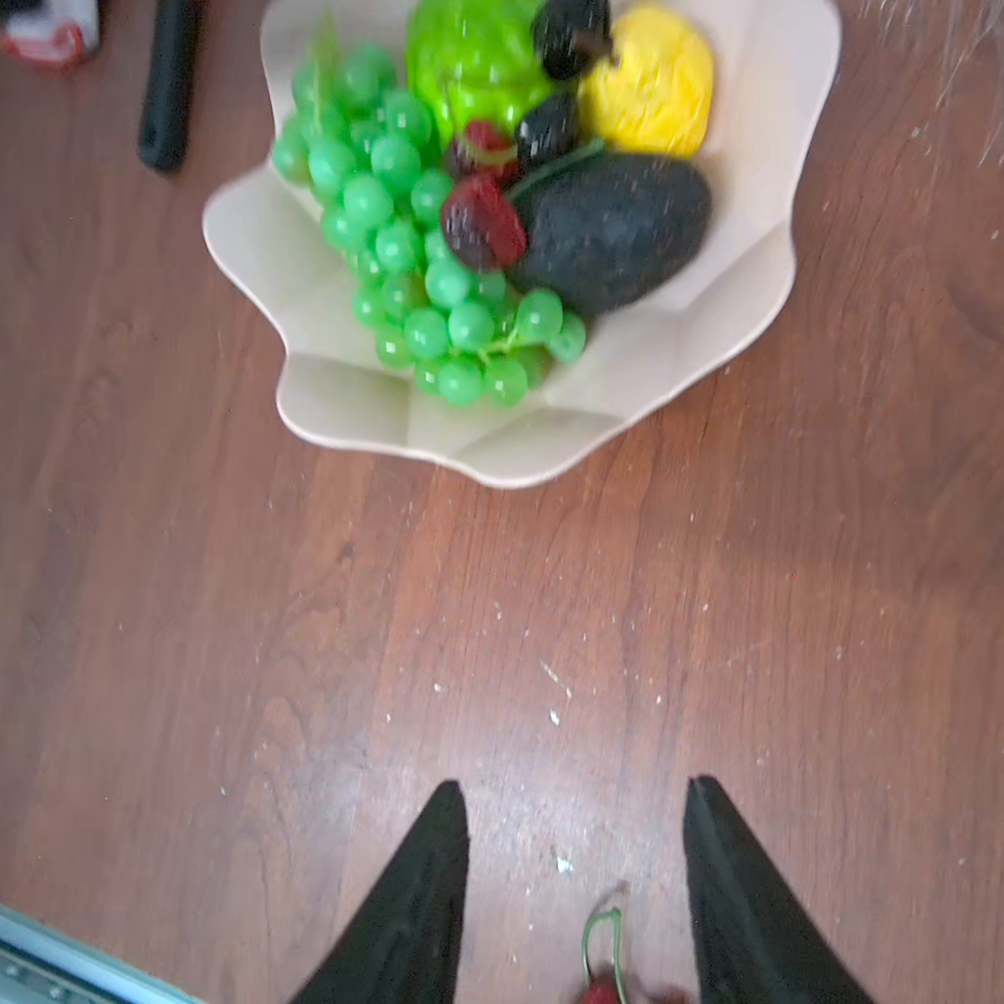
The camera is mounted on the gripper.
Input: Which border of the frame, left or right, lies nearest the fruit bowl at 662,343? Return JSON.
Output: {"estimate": "right"}
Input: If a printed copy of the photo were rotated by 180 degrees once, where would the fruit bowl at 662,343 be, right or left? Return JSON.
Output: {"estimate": "left"}
